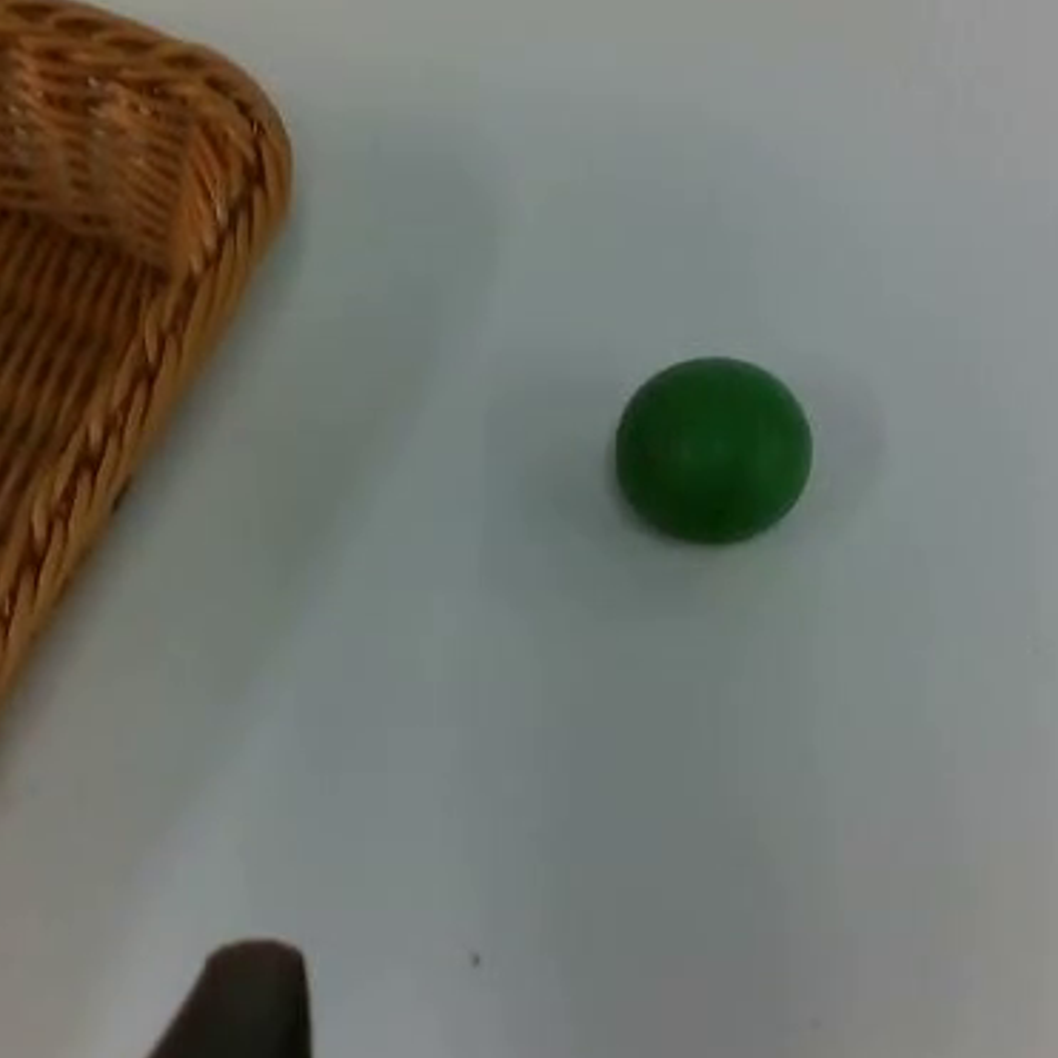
Question: Do you know how wide the green ball is? Use a full sentence.
Answer: The green ball is roughly 0.044 m across.

Question: How far does the camera sit from the green ball? Use a full sentence.
Answer: Seen from the camera, the green ball lies at a depth of 0.382 m.

